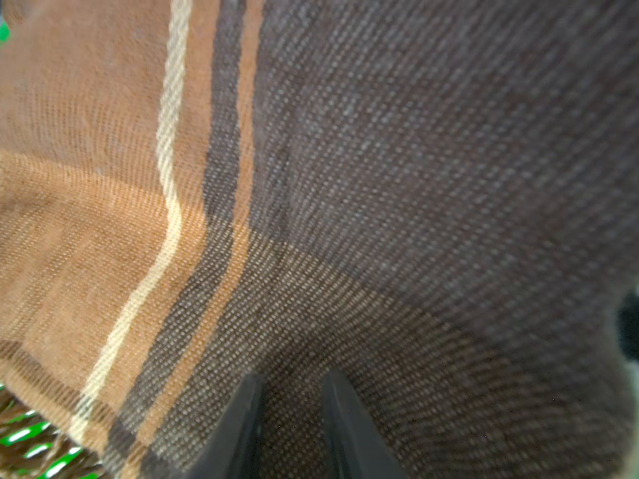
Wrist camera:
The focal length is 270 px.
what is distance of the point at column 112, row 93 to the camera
88 mm
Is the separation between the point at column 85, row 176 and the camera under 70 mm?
no
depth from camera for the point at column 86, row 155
97 mm
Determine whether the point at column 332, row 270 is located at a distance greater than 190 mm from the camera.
no
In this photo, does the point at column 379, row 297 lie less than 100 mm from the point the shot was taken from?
yes
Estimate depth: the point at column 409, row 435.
78 mm
